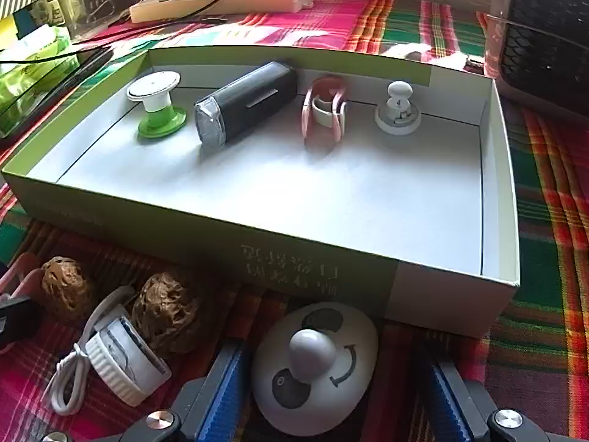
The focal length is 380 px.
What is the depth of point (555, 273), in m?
0.144
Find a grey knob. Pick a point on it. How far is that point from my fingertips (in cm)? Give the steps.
Where the fingertips would meet: pixel (333, 355), depth ≈ 12.9 cm
Grey knob: pixel (314, 367), depth ≈ 9.9 cm
Ahead = object depth − fingertip depth = 9.9 − 12.9 = -3.0 cm
Right of the fingertips ≈ -0.5 cm
Down from the fingertips ≈ -0.5 cm
Straight-line distance = √(ahead² + right² + down²) = √((-3.0)² + (-0.5)² + (-0.5)²) = 3.1 cm
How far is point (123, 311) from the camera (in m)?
0.117
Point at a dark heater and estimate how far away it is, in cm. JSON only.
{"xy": [574, 32], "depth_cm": 16.9}
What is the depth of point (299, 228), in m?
0.158
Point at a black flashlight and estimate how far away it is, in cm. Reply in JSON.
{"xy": [245, 102], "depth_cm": 18.7}
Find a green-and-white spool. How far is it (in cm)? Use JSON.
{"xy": [157, 102], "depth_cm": 19.0}
